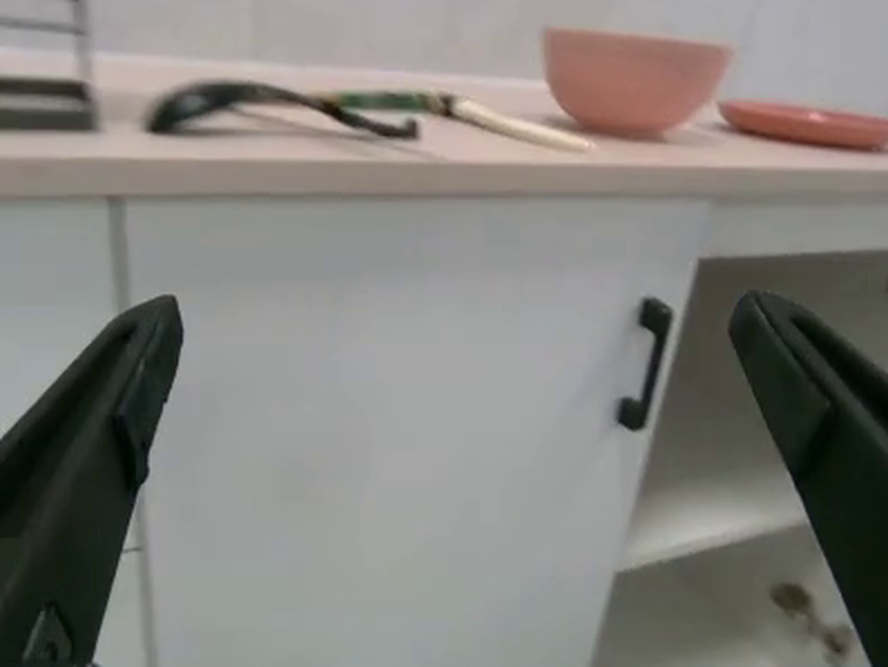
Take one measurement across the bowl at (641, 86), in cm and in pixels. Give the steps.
Real size ≈ 12.5 cm
Endpoints: (548, 77), (712, 93)
Apparent size = sqrt((712 - 548)^2 + (93 - 77)^2) = 165 px
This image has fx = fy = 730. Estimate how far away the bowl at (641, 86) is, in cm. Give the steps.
Depth = focal length * real size / apparent size = 730 * 12.5 / 165 = 55.3 cm
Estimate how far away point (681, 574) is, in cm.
104.5
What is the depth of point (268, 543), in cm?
47.4
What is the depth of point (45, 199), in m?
0.339
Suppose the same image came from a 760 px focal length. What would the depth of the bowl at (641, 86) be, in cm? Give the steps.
Depth = focal length * real size / apparent size = 760 * 12.5 / 165 = 57.6 cm
